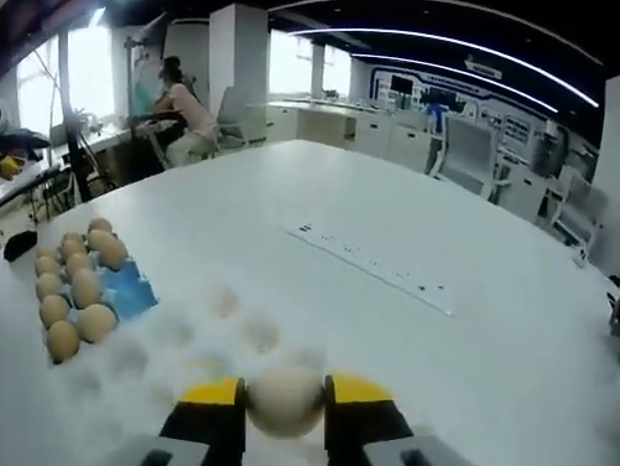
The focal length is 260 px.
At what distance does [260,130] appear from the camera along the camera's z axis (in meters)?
3.37

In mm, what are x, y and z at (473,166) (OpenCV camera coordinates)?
(1133, -475, 1506)

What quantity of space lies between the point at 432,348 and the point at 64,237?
0.50m

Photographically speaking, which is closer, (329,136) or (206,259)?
(206,259)

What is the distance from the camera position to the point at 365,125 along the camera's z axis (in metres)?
2.47

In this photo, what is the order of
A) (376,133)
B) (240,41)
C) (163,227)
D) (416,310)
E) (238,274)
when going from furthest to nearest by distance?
1. (240,41)
2. (376,133)
3. (163,227)
4. (238,274)
5. (416,310)

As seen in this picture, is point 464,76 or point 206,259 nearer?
point 206,259

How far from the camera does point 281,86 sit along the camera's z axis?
4907 millimetres

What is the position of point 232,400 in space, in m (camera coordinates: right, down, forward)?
(-0.027, 0.059, 0.075)

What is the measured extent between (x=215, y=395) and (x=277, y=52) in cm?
596.1

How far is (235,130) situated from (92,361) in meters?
2.18

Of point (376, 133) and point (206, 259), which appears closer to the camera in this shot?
point (206, 259)

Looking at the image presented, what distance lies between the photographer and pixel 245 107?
6.824 feet

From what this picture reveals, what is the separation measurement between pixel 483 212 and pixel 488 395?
547 mm

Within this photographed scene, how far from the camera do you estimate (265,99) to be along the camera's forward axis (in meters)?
4.16

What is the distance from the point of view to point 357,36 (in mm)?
4887

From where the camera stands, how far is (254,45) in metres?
3.44

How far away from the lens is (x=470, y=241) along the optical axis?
447mm

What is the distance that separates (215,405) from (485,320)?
335 mm

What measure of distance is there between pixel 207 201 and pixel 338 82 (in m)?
7.06

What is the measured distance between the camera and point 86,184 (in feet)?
1.94

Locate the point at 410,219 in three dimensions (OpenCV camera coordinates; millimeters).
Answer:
(198, -28, 488)

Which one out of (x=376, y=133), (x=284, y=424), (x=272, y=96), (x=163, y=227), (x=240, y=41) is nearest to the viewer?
(x=284, y=424)
